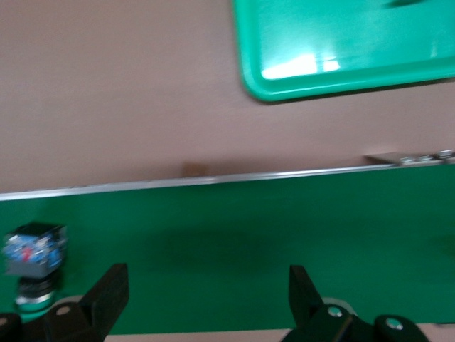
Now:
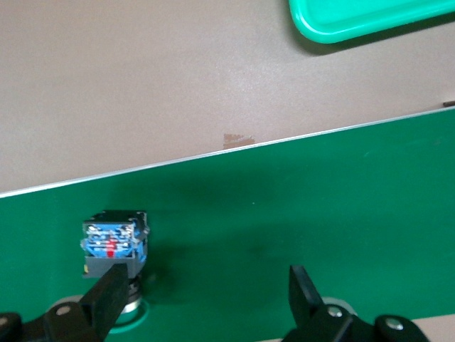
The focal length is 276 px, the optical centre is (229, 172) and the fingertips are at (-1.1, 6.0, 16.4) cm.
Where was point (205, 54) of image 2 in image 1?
[168, 94]
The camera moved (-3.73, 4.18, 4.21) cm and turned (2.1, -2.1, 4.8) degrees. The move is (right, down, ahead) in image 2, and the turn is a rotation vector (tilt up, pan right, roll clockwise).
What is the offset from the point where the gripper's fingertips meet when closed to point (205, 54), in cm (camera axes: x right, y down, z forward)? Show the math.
Same point in image 1: (168, 94)
Lens distortion: small
Without the rotation = (168, 94) rotated by (-2.1, 2.1, -4.8) degrees = (173, 110)
Disparity in y = 110 - 54 = 56 px
Pixels from centre = 110 - 172 = -62 px
Depth = (focal length * move down - pixels from centre * move ahead) / disparity = (276 * 4.18 - (-62) * 4.21) / 56 = (1153.68 - (-261.02)) / 56 = 1414.7 / 56 = 25.3 cm
Right of the camera = (x - centre x) * depth / focal length = (205 - 229) * 25.3 / 276 = -2.2 cm
Down from the camera = (y - centre y) * depth / focal length = (54 - 172) * 25.3 / 276 = -10.8 cm
From the fingertips = (right, down, depth) - fingertips = (-2.2, -10.8, 25.3) - (-1.1, 6.0, 16.4) = (-1.1, -16.8, 8.9) cm
If I closed now, would that point be between the fingertips? no
